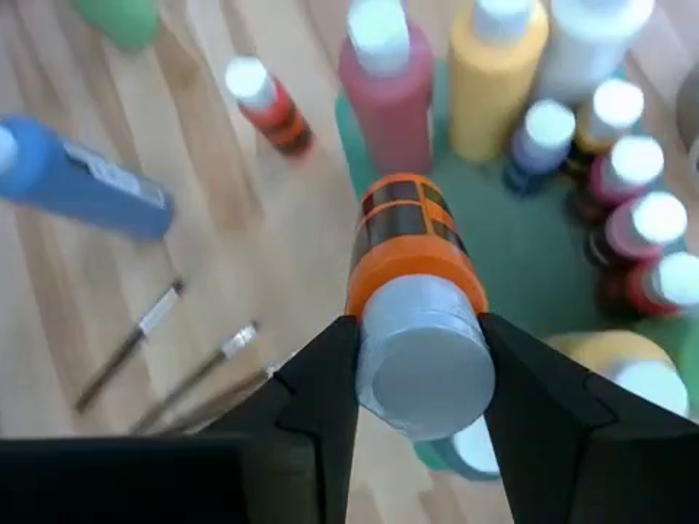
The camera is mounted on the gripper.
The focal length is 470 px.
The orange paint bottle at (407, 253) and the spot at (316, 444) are 2.1 in apart.
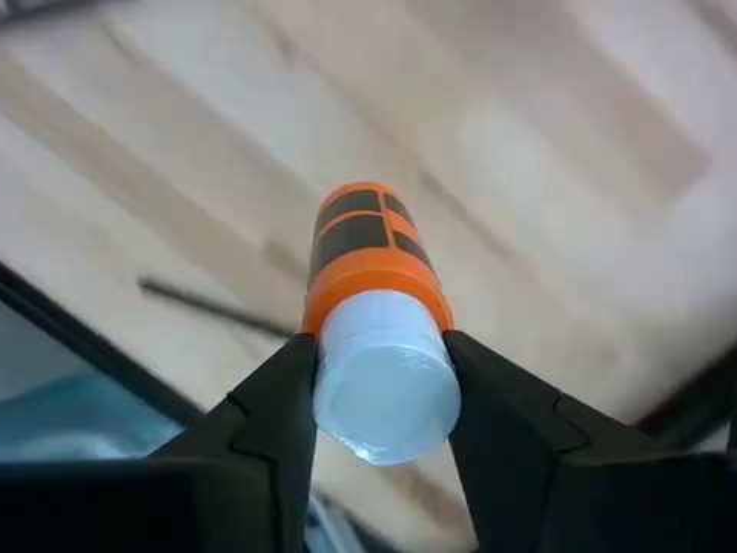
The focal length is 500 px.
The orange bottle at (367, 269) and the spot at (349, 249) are 0.5 in apart.
